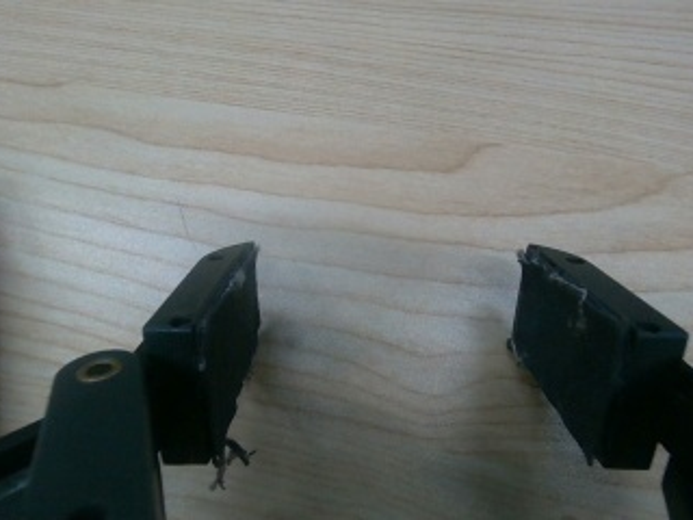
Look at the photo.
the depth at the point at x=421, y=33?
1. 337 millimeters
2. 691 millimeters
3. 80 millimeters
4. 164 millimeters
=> 4
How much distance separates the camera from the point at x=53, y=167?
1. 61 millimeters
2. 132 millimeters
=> 2
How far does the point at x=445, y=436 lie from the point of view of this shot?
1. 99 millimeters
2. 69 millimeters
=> 1
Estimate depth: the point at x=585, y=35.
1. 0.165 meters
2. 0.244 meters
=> 1
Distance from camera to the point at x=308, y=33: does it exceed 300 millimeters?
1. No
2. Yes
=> 1
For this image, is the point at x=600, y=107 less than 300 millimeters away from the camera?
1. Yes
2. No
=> 1
